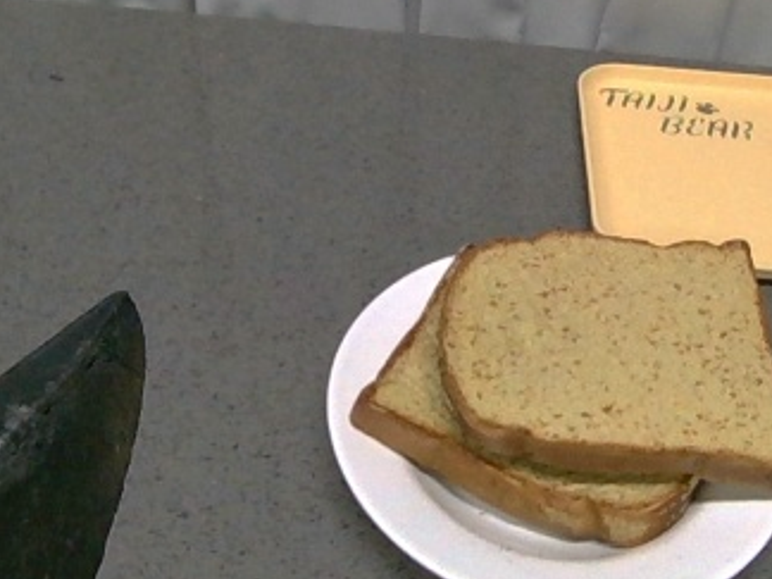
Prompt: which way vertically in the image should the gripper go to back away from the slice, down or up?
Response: up

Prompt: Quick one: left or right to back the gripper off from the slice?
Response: left

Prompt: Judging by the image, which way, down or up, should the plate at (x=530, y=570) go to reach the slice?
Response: up

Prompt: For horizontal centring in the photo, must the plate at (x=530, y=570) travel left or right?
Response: left

